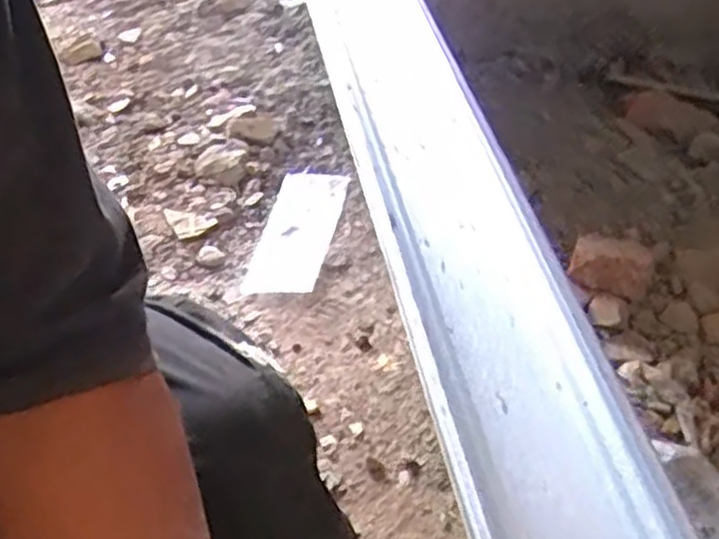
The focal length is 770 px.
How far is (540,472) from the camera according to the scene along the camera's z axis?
1.048 feet

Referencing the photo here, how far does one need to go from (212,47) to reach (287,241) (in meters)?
0.498

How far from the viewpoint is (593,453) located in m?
0.318

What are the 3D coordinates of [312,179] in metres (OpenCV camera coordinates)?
(-0.059, -0.113, 0.966)

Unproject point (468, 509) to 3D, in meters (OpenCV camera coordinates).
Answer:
(0.038, 0.084, 0.271)

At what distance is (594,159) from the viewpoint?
3.285ft

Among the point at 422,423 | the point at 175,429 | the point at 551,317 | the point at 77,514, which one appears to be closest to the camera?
the point at 77,514

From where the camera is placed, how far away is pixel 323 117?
40.79 inches

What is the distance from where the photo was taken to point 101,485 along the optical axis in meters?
0.282

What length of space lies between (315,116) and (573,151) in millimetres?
345

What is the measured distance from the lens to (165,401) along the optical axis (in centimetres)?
31.4

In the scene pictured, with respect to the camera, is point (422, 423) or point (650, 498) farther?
point (422, 423)

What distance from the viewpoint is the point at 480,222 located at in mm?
407

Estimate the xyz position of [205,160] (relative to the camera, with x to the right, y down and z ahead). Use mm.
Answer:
(-199, -141, 997)

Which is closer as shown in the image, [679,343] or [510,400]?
[510,400]

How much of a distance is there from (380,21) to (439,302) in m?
0.241

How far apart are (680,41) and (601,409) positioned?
109.5 cm

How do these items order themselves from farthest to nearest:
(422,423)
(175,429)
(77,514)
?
1. (422,423)
2. (175,429)
3. (77,514)

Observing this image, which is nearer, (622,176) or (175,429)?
(175,429)

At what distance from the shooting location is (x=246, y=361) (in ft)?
1.299

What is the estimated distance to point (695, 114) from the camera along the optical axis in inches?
40.62

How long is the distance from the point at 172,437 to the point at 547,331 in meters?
0.173

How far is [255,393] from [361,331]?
412 mm
